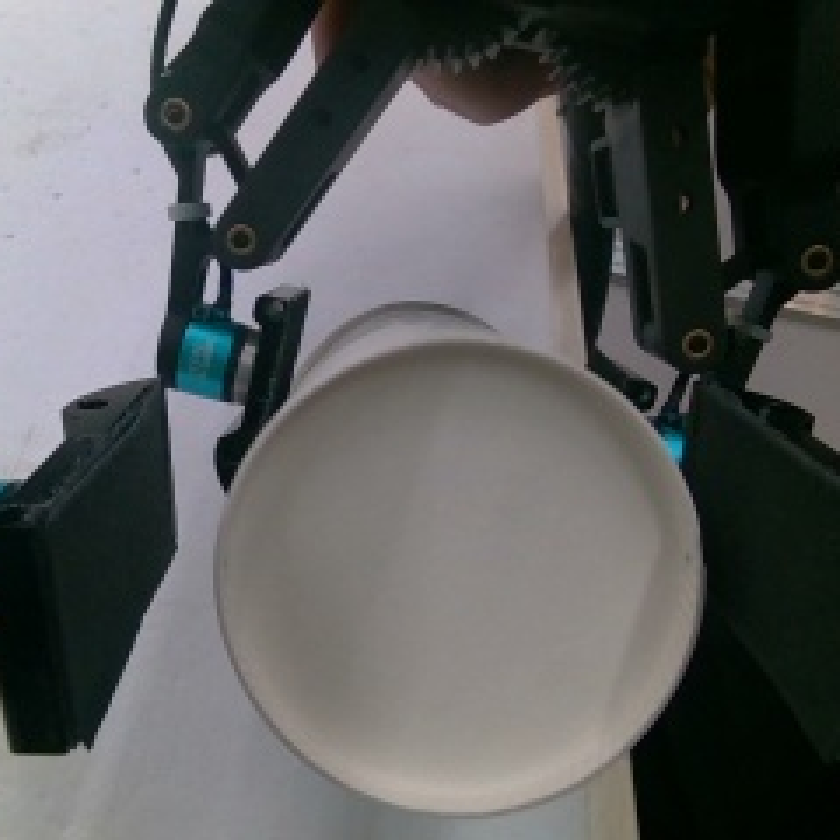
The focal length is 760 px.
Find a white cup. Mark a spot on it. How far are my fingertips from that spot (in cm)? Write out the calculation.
Where the fingertips would meet: at (422, 469), depth ≈ 11.4 cm
White cup: at (463, 551), depth ≈ 9.2 cm
Ahead = object depth - fingertip depth = 9.2 - 11.4 = -2.2 cm
Right of the fingertips ≈ 0.3 cm
Down from the fingertips ≈ 0.8 cm
Distance = sqrt(ahead^2 + right^2 + down^2) = sqrt((-2.2)^2 + 0.3^2 + 0.8^2) = 2.4 cm
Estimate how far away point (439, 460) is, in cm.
7.4
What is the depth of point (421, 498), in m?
0.081
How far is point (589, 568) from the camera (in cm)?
7.5
